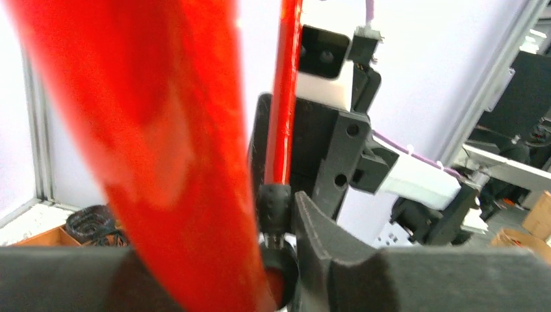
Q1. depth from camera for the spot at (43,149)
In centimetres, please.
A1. 74.0 cm

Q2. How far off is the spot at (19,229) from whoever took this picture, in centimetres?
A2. 66.0 cm

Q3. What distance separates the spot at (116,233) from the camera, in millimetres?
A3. 634 mm

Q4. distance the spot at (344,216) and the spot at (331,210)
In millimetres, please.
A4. 678 mm

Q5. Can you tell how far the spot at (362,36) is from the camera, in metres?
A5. 0.168 m

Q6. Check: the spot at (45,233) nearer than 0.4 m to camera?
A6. nope

